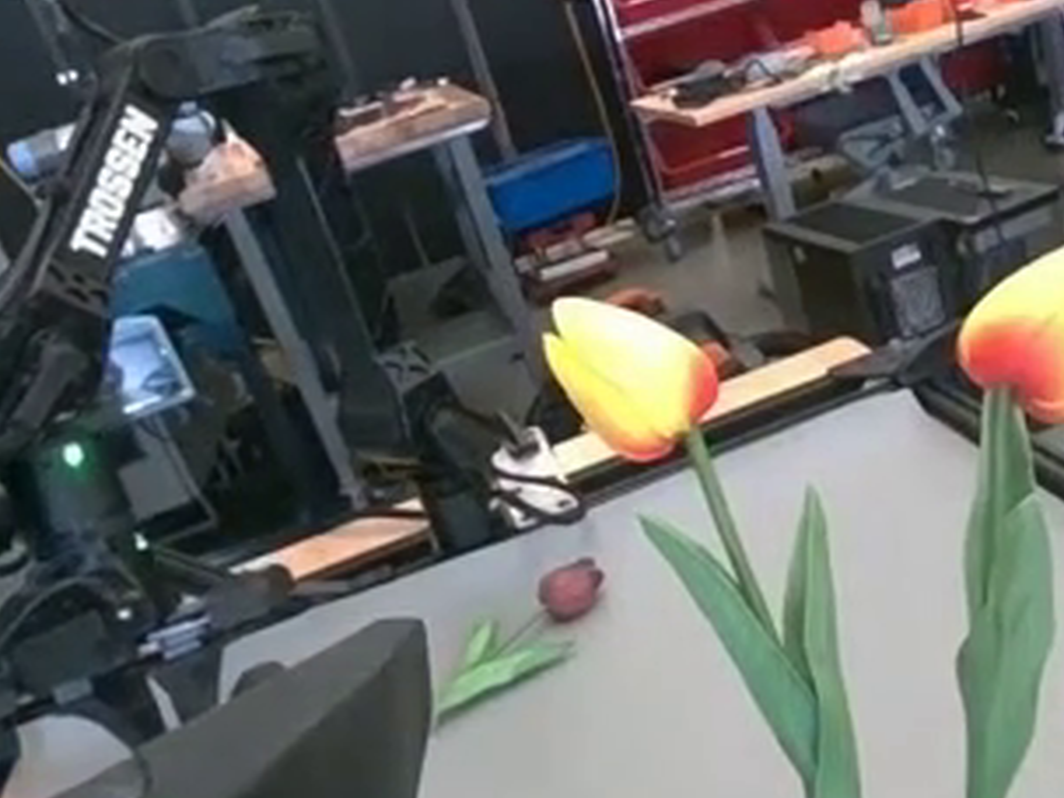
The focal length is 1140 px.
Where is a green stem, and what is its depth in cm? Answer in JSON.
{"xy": [698, 446], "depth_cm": 29.2}
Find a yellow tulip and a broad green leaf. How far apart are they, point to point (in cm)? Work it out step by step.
Yellow tulip: at (635, 372), depth ≈ 28.4 cm
Broad green leaf: at (775, 680), depth ≈ 28.9 cm
Offset across the image ≈ 8.6 cm
Depth offset = 28.9 - 28.4 = 0.5 cm
Straight-line distance = √(offset across the image² + depth offset²) = √(8.6² + 0.5²) = 8.6 cm
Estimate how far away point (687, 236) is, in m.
4.014
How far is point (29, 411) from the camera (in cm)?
58.8
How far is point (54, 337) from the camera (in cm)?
59.7
